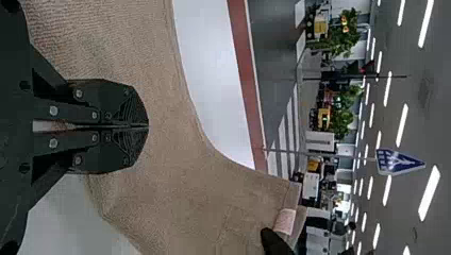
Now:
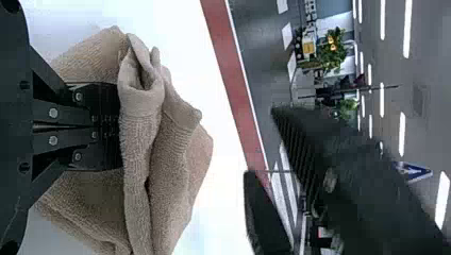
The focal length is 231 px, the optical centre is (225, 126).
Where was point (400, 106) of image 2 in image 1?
[405, 98]
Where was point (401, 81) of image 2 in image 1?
[410, 71]
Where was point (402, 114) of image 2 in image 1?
[405, 105]
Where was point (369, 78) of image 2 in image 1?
[378, 65]
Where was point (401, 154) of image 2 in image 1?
[398, 146]
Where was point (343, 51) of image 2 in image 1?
[355, 34]
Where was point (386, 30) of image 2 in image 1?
[404, 17]
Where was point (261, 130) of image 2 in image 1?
[262, 108]
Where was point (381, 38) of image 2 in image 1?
[397, 25]
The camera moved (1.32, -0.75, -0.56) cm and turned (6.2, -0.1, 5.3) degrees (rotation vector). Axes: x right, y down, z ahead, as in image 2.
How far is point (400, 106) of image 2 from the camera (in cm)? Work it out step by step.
Same point in image 1: (405, 98)
Lens distortion: small
With the camera's turn undone = (405, 98) rotated by (-6.2, 0.1, -5.3) degrees = (401, 107)
Disparity in x = 401 − 400 = 1 px, too small to triangulate
Depth ≈ 611.6 cm
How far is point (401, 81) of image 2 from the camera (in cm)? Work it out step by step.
Same point in image 1: (410, 71)
Lens distortion: small
With the camera's turn undone = (410, 71) rotated by (-6.2, 0.1, -5.3) degrees = (402, 80)
Disparity in x = 402 − 401 = 1 px, too small to triangulate
Depth ≈ 582.2 cm
